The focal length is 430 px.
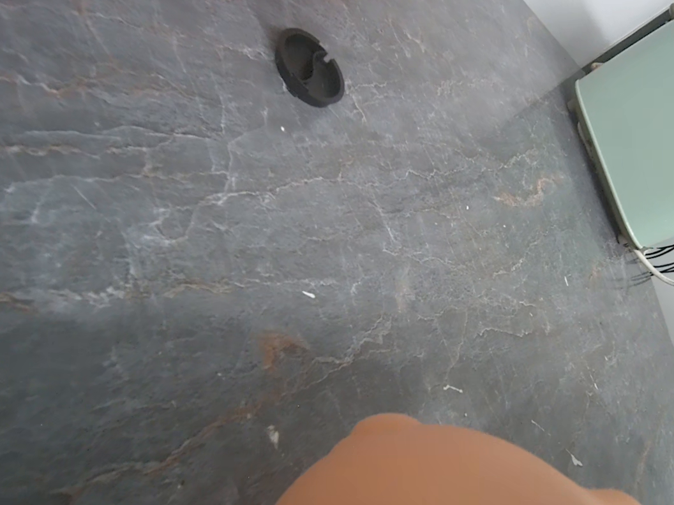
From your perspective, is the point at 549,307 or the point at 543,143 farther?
the point at 543,143

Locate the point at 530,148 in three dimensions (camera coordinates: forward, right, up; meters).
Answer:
(0.397, 0.189, 0.096)

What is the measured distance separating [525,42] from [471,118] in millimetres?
256

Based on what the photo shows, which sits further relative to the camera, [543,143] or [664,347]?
[664,347]

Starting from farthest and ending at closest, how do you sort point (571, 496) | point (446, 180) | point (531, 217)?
point (531, 217)
point (446, 180)
point (571, 496)

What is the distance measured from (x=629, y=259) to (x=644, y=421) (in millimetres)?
231

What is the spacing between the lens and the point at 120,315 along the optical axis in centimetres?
13.8

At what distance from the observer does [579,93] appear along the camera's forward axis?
1.698 feet

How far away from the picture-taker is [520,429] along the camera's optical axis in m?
0.234

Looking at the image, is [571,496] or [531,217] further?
[531,217]

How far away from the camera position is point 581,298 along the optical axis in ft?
1.180

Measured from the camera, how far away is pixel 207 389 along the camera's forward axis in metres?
0.143

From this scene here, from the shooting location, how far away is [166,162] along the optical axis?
0.165 meters

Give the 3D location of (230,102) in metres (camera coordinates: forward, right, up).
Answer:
(0.192, -0.040, 0.055)

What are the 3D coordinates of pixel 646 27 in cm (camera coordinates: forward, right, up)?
(63.8, 50.5, 35.0)

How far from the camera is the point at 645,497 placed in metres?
0.309

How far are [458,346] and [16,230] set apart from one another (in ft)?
0.595

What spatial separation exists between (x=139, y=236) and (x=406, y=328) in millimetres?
115

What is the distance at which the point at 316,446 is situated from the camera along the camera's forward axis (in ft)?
0.514

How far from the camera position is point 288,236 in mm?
184

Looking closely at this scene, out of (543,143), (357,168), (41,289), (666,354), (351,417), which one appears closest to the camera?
(41,289)

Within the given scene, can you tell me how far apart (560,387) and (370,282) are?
0.181 m

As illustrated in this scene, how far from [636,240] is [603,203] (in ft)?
0.204
